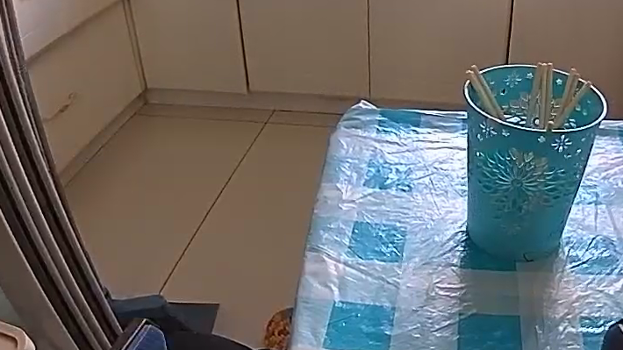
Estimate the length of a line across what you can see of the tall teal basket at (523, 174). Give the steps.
Physical size ≈ 10.6 cm
Edge pixels: (468, 145), (579, 184)
Apparent size = √((579 − 468)² + (184 − 145)²) = 118 px
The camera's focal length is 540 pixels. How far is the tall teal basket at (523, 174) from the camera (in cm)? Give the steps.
Depth = focal length × physical size / apparent size = 540 × 10.6 / 118 = 48.5 cm
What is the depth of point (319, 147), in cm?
145.3
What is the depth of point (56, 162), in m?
1.225
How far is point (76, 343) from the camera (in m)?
0.469
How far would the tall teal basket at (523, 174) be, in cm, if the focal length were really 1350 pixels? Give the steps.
Depth = focal length × physical size / apparent size = 1350 × 10.6 / 118 = 121.3 cm
